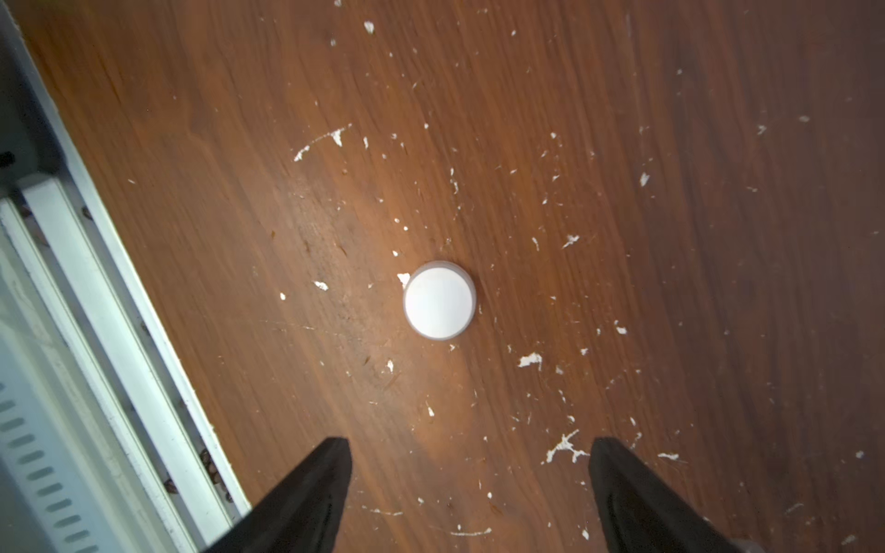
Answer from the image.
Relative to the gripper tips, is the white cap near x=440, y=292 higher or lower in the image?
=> higher
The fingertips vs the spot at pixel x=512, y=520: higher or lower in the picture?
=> higher
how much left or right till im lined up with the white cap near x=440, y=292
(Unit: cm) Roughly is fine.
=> left 1 cm
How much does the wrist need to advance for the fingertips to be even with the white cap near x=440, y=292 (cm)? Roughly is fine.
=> ~9 cm
